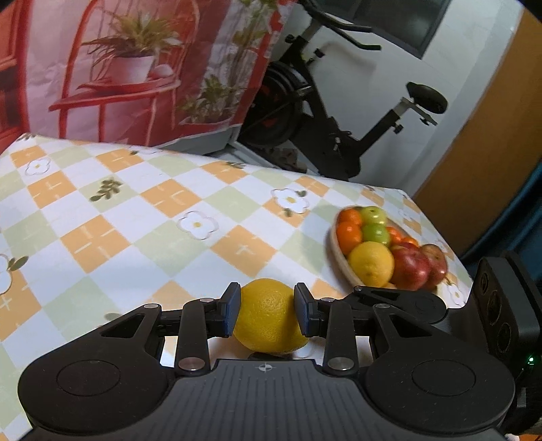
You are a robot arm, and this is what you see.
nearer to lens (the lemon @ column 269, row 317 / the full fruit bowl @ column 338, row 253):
the lemon
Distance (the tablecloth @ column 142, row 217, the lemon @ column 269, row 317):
182 millimeters
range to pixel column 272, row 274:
264 millimeters
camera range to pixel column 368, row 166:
1420 millimeters
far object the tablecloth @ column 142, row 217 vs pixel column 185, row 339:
the tablecloth @ column 142, row 217
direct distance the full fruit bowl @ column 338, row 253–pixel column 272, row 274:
87 millimeters
